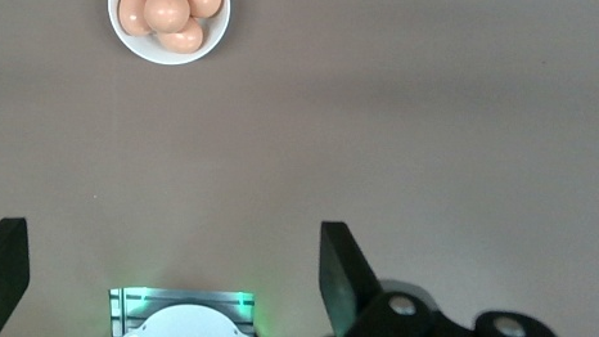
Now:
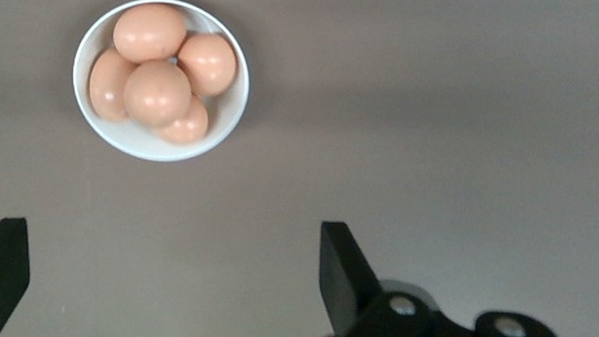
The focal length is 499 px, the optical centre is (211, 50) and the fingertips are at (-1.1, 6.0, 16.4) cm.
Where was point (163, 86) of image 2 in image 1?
[171, 1]
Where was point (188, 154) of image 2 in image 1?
[187, 61]
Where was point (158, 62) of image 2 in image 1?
out of view
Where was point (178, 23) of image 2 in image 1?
out of view
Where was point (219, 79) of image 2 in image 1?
[209, 3]
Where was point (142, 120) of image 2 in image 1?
[155, 28]
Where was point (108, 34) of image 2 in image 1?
out of view
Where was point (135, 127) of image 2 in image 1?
[151, 43]
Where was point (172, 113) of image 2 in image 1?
[177, 22]
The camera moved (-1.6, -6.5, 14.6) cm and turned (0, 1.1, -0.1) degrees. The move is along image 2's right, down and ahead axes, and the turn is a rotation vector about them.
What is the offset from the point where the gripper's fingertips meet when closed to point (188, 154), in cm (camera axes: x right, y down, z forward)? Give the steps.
In image 1: (187, 61)
Lens distortion: small
Corrected for the turn = (187, 61) rotated by (0, -1.1, 0.1) degrees = (177, 61)
Disparity in y = 61 − 154 = -93 px
Pixels from centre = 61 − 50 = 11 px
Depth = (focal length × move down − pixels from centre × move ahead) / disparity = (499 × (-6.5) − 11 × 14.6) / (-93) = (-3243.5 − 160.6) / (-93) = -3404.1 / (-93) = 36.6 cm
Right of the camera = (x − centre x) × depth / focal length = (188 − 211) × 36.6 / 499 = -1.7 cm
Down from the camera = (y − centre y) × depth / focal length = (154 − 50) × 36.6 / 499 = 7.6 cm
From the fingertips = (right, down, depth) − fingertips = (-1.7, 7.6, 36.6) − (-1.1, 6.0, 16.4) = (-0.6, 1.6, 20.2) cm
Would the fingertips close on that exact spot? no
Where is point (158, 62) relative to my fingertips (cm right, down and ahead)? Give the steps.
In image 1: out of view, so can't triangulate
Depth by eye ≈ 32.4 cm
Right of the camera = (x − centre x) × depth / focal length = (158 − 211) × 32.4 / 499 = -3.4 cm
Down from the camera = (y − centre y) × depth / focal length = (62 − 50) × 32.4 / 499 = 0.8 cm
From the fingertips = (right, down, depth) − fingertips = (-3.4, 0.8, 32.4) − (-1.1, 6.0, 16.4) = (-2.3, -5.2, 16.0) cm
Would the fingertips close on that exact spot? no
